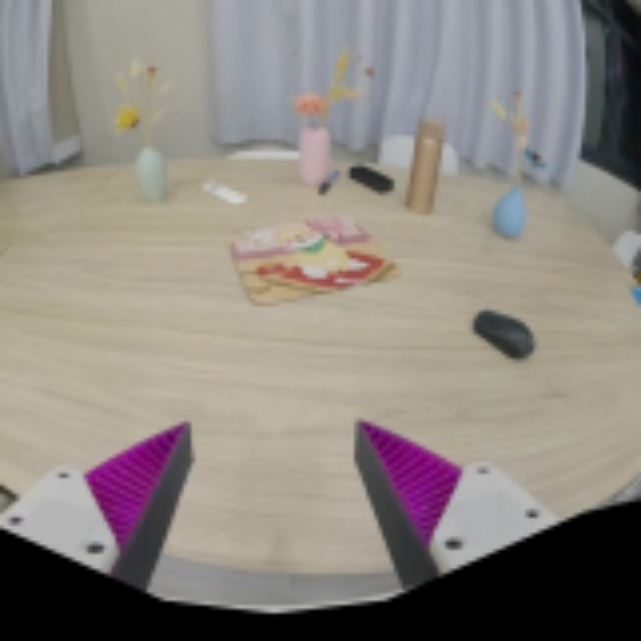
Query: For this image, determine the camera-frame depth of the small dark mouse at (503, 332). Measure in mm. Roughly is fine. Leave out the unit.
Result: 457
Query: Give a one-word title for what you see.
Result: Tabletop
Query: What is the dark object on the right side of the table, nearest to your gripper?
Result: A black computer mouse
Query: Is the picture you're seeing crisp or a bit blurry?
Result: It's a bit blurry, with soft edges and little fine detail.
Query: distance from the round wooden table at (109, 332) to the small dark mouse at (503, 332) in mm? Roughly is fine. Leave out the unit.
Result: 562
